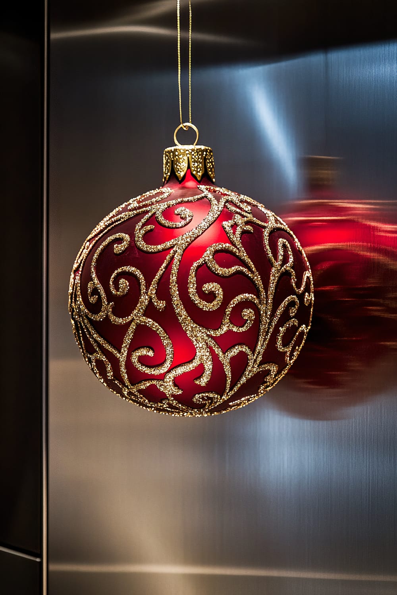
Work out how long the ornament cap at 188,161 is. No need to be exact.
Answer: about 2 cm
Depth estimate for the ornament cap at 188,161, please. No need to be exact.
Answer: about 32 cm
the red christmas ornament at 190,294 how wide
No need to be exact.
Answer: about 8 cm
How far is the red christmas ornament at 190,294 from where the picture was taken? No need to be exact.
Answer: about 28 cm
